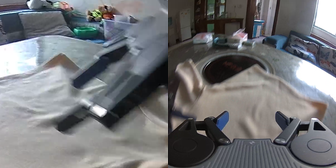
Query: Which one is closer to the lens, the point at <41, 30> or the point at <24, 82>, in this image?
Result: The point at <24, 82>
Query: Going by depth from the camera, is the point at <107, 148> the nearer one relative to the point at <35, 106>? (Y/N)
Result: Y
Query: Tell me how far it is between the point at <41, 30> and the point at <107, 148>.
Result: Approx. 90.7 inches
